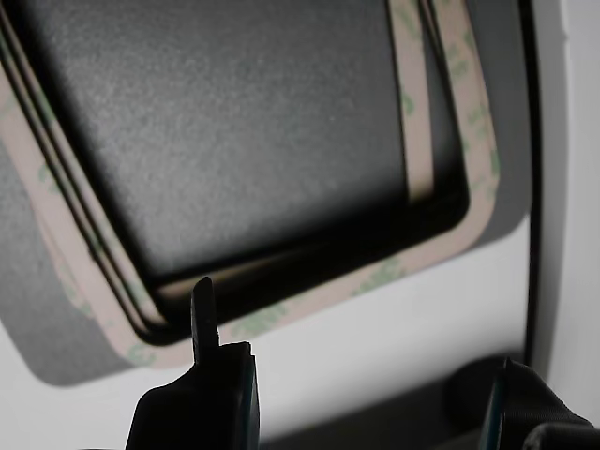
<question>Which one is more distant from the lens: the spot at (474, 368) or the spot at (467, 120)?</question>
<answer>spot at (474, 368)</answer>
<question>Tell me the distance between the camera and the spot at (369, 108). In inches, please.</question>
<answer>9.9</answer>
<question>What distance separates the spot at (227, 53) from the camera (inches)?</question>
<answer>8.9</answer>
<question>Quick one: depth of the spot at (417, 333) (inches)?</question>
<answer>12.7</answer>
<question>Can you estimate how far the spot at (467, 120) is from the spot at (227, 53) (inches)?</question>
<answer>3.6</answer>
